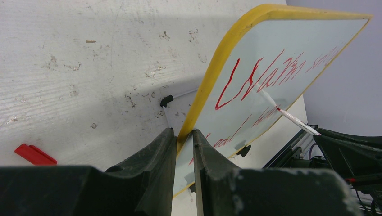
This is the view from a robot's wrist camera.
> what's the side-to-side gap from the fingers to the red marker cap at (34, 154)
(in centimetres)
15.7 centimetres left
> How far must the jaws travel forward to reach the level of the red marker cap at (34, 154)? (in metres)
approx. 0.008 metres
